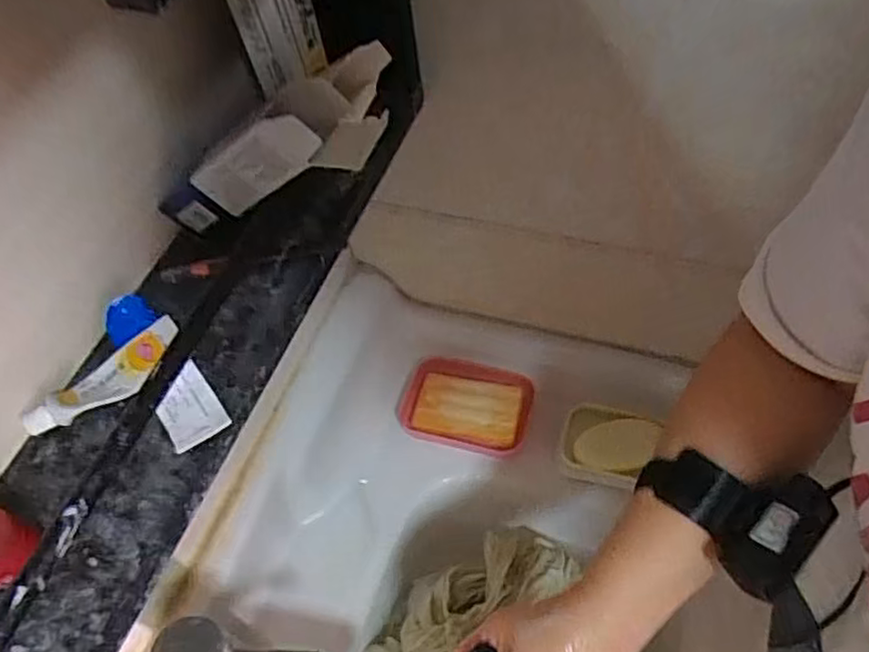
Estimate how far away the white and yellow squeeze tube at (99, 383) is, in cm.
34.4
